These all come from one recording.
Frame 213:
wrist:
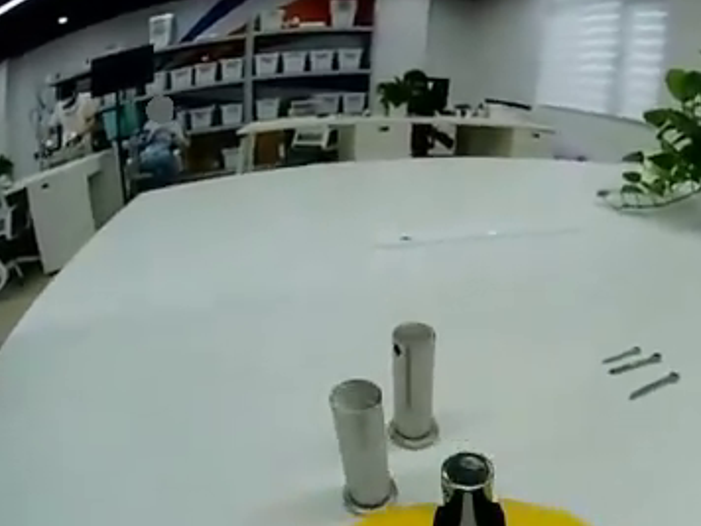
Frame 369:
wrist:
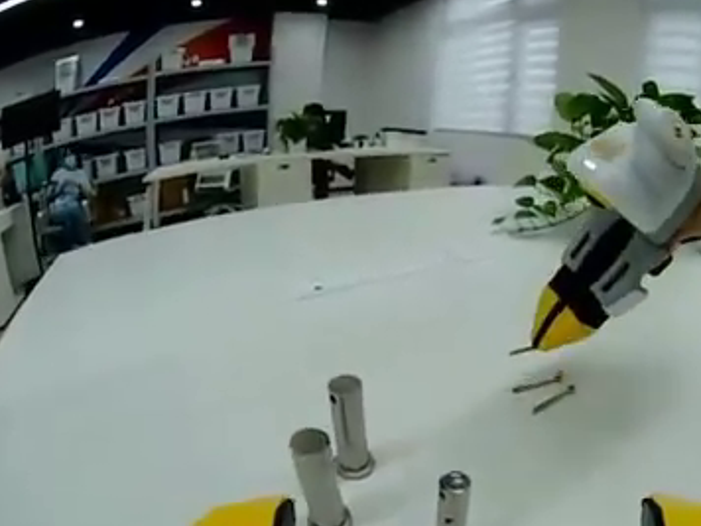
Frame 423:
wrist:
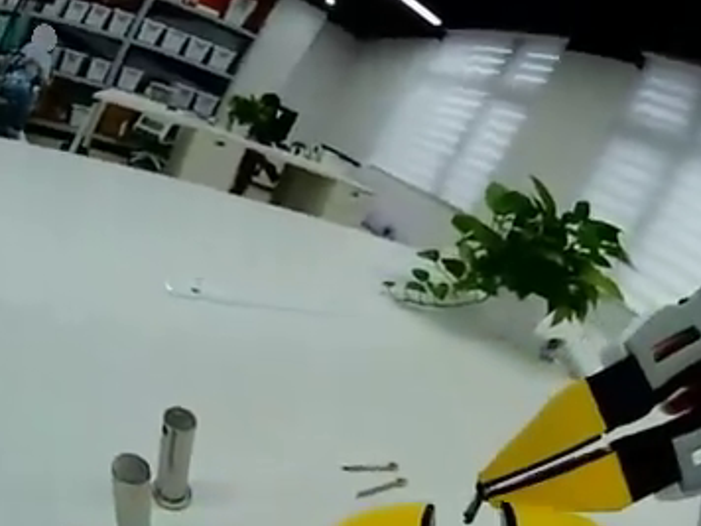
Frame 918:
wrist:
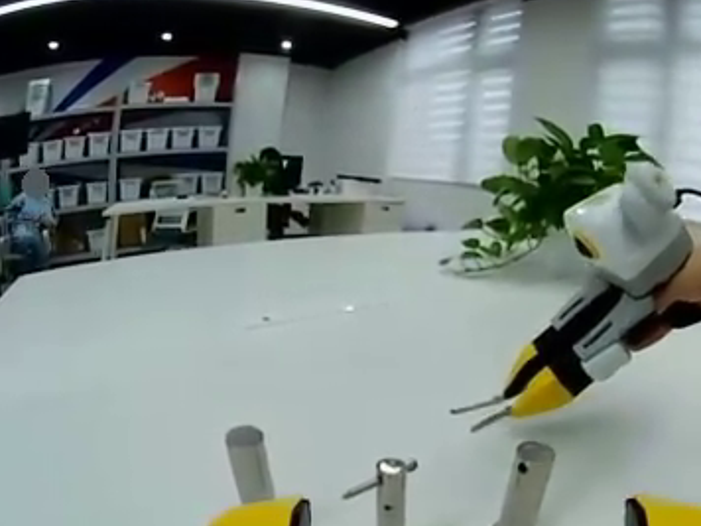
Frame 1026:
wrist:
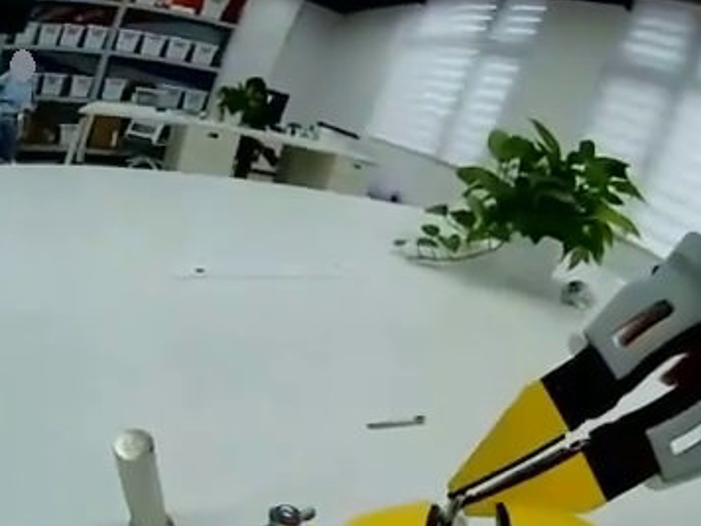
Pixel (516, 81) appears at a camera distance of 289cm.
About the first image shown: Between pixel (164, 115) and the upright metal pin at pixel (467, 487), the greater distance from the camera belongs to pixel (164, 115).
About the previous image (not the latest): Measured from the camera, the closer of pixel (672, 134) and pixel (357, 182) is pixel (672, 134).
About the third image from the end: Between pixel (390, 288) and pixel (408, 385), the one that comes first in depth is pixel (408, 385).
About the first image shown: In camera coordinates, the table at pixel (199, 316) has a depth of 35cm.
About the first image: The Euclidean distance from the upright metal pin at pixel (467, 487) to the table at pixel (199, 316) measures 31cm.
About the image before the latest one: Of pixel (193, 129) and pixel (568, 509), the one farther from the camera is pixel (193, 129).
